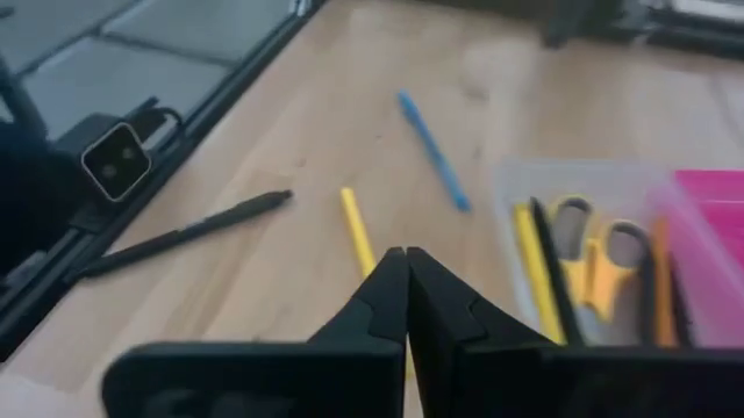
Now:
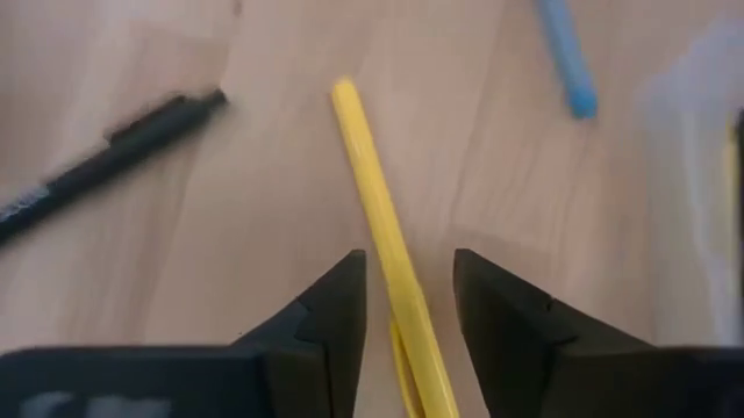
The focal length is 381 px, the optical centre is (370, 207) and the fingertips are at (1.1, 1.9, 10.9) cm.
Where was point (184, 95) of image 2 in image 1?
[274, 191]
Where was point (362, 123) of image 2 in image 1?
[354, 203]
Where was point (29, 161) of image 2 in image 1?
[195, 214]
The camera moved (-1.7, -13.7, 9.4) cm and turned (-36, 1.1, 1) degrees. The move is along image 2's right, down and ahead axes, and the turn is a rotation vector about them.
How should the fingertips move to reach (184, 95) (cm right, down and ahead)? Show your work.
Match in image 1: (274, 191)
Lens distortion: small
Corrected for the turn = (274, 191) rotated by (36, -1.1, -1) degrees = (236, -93)
Shift in y = -93 − 95 = -188 px
Pixels from centre = -93 − 207 = -300 px
Depth = (focal length × move down − pixels from centre × move ahead) ÷ shift = (381 × (-13.7) − (-300) × 9.4) ÷ (-188) = (-5219.7 − (-2820)) ÷ (-188) = -2399.7 ÷ (-188) = 12.8 cm
Right of the camera = (x − centre x) × depth ÷ focal length = (184 − 370) × 12.8 ÷ 381 = -6.2 cm
Down from the camera = (y − centre y) × depth ÷ focal length = (95 − 207) × 12.8 ÷ 381 = -3.8 cm
Offset = (right, down, depth) − fingertips = (-6.2, -3.8, 12.8) − (1.1, 1.9, 10.9) = (-7.3, -5.7, 1.9) cm
Would closing now pinch that exact spot? no
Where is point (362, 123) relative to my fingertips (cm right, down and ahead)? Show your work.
Match in image 1: (354, 203)
Lens distortion: small
Corrected for the turn = (354, 203) rotated by (36, -1.1, -1) degrees = (339, -76)
Shift in y = -76 − 123 = -199 px
Pixels from centre = -76 − 207 = -283 px
Depth = (focal length × move down − pixels from centre × move ahead) ÷ shift = (381 × (-13.7) − (-283) × 9.4) ÷ (-199) = (-5219.7 − (-2660.2)) ÷ (-199) = -2559.5 ÷ (-199) = 12.9 cm
Right of the camera = (x − centre x) × depth ÷ focal length = (362 − 370) × 12.9 ÷ 381 = -0.3 cm
Down from the camera = (y − centre y) × depth ÷ focal length = (123 − 207) × 12.9 ÷ 381 = -2.8 cm
Offset = (right, down, depth) − fingertips = (-0.3, -2.8, 12.9) − (1.1, 1.9, 10.9) = (-1.4, -4.7, 2.0) cm
Would closing now pinch that exact spot? no
